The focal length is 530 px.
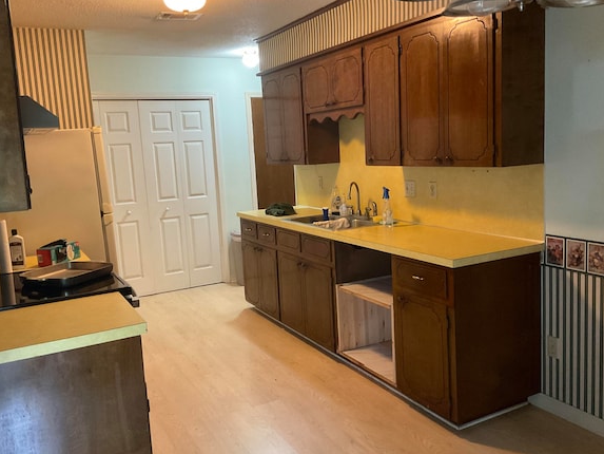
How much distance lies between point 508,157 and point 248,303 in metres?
3.15

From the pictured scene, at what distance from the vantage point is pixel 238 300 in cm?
528

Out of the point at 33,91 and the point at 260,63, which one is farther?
the point at 260,63

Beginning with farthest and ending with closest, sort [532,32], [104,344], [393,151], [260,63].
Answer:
[260,63] > [393,151] > [532,32] > [104,344]

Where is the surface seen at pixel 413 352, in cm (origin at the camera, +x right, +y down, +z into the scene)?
(60, 67, 287)

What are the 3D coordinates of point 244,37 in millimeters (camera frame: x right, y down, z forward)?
(-515, -1682, 4708)

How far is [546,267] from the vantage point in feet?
9.11

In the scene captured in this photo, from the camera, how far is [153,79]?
5.39 metres

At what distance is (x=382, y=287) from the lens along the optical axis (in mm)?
3425

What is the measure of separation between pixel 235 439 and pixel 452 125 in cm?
201

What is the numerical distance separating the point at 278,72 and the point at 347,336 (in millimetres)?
2304

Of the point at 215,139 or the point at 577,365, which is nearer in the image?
the point at 577,365

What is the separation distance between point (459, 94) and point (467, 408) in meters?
1.61

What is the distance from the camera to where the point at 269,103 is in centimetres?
471

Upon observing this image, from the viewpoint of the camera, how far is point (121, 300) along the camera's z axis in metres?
2.25

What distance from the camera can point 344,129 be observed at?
14.0ft

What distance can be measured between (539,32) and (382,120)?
106cm

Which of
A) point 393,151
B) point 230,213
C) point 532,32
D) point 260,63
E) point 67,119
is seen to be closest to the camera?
point 532,32

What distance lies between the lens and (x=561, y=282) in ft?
8.90

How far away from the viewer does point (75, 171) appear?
3.62 meters

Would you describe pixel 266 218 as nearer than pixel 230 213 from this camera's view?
Yes

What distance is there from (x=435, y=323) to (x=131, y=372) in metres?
1.50

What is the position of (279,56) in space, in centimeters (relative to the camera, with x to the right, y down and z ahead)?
(-19, -146, 456)
